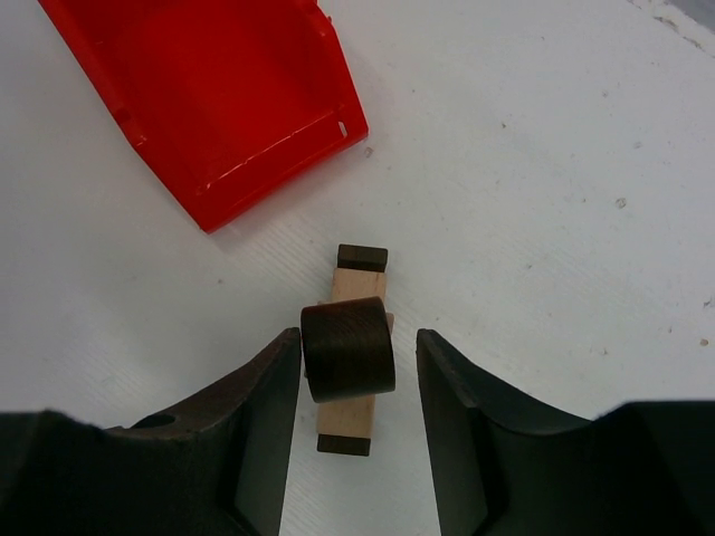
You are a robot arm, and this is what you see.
the dark brown top block at x=355, y=257 vs the dark brown round block at x=349, y=357 closer to fingers: dark brown round block
